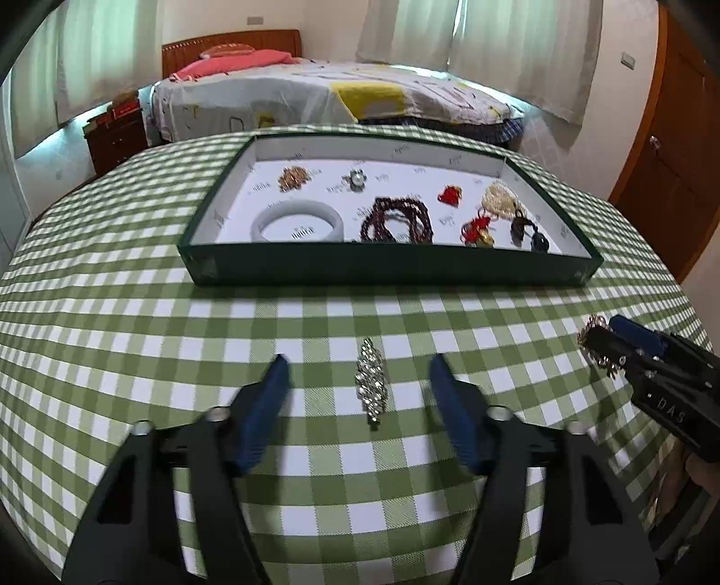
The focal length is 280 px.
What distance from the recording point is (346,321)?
156 mm

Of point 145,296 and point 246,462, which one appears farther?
point 145,296

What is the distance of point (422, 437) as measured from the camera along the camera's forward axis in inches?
4.50

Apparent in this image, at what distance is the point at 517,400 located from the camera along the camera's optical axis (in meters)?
0.128

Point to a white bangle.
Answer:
(297, 220)

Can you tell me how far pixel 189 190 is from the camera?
0.802 ft

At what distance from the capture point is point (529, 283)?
0.615 ft

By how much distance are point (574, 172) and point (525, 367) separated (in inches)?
68.40

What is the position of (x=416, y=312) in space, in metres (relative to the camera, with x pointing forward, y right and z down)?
(0.164, 0.033, 0.013)

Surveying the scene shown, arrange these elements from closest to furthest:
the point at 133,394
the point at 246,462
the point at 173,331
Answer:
the point at 246,462 → the point at 133,394 → the point at 173,331

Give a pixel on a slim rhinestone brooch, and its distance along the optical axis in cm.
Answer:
(371, 382), 12.6 cm

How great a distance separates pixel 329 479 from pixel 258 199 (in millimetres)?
226

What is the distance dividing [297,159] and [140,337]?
25.5cm

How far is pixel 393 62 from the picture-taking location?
4.750ft

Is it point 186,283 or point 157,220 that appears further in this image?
point 157,220

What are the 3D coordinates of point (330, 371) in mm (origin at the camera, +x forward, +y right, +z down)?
(134, -15, 41)

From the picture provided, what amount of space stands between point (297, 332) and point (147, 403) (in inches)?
3.78

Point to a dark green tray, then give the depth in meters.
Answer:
[391,267], 0.162 meters

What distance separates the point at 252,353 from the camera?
136mm

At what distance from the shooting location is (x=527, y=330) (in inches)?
6.38
